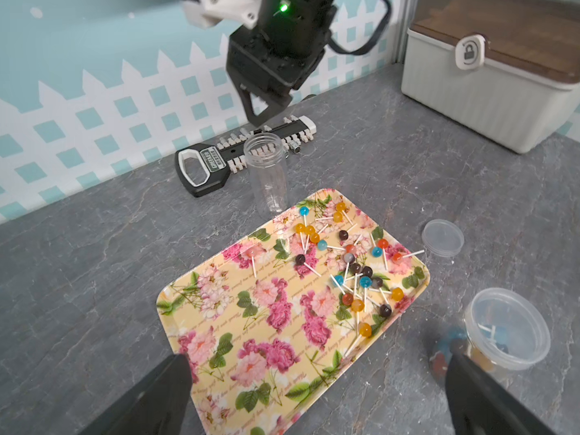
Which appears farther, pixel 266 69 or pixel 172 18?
pixel 172 18

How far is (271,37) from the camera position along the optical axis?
0.797ft

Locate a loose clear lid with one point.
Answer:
[443, 237]

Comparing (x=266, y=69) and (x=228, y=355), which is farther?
(x=228, y=355)

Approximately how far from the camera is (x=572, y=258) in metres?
0.344

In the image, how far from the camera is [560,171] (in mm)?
444

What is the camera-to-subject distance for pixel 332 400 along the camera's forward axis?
0.921 ft

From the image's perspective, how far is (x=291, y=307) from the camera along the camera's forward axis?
0.342m

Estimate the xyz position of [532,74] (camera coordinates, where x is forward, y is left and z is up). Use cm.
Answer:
(40.0, -38.6, 21.4)

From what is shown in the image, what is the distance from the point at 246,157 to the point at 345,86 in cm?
46.0

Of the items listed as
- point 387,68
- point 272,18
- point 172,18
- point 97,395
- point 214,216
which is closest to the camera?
point 272,18

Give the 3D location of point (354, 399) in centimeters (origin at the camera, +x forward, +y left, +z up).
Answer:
(27.9, -6.8, -17.6)

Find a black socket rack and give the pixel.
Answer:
(241, 157)

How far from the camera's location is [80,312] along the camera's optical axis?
377 mm

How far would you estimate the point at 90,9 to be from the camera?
1.432 feet

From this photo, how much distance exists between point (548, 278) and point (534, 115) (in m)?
0.263

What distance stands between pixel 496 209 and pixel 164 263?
513 millimetres

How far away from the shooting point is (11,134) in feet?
1.551

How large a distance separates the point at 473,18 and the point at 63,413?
77.0 cm
